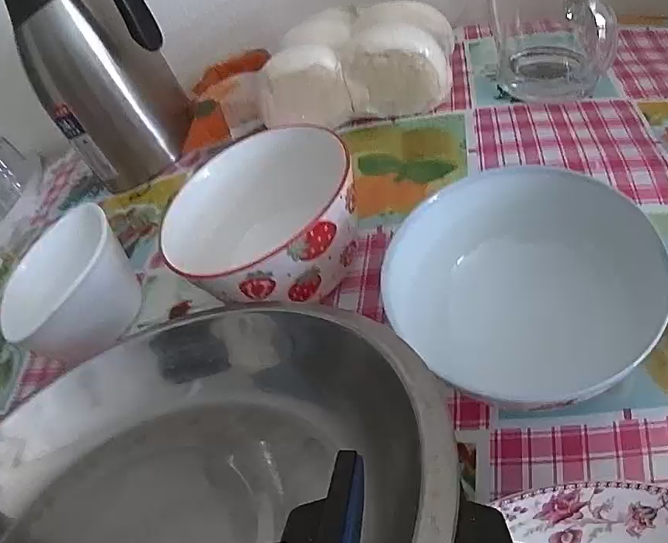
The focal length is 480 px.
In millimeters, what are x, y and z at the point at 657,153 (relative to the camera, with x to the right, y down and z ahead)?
(201, -83, 247)

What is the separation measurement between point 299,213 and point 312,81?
0.108m

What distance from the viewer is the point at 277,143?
283mm

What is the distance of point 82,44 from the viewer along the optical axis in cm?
35.3

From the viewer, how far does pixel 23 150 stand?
673mm

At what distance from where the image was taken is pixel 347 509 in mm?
84

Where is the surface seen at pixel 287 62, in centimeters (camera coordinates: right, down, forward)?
(-3.8, -15.7, 33.3)

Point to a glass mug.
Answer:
[541, 18]

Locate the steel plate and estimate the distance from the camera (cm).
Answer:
(145, 492), 15.2 cm

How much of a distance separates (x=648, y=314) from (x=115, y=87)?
0.440 metres

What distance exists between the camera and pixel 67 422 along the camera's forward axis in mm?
177

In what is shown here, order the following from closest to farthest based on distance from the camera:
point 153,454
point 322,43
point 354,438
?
point 354,438 < point 153,454 < point 322,43

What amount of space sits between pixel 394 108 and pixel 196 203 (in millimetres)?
165

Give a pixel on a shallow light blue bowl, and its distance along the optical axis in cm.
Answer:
[526, 290], 19.3 cm

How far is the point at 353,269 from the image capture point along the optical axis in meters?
0.272

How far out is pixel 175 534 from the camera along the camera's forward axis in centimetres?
13.6

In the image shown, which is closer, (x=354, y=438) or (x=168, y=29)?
(x=354, y=438)

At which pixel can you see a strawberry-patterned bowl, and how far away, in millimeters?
[262,212], 308 millimeters

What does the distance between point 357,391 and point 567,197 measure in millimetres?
129

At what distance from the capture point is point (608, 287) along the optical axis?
17.3 centimetres
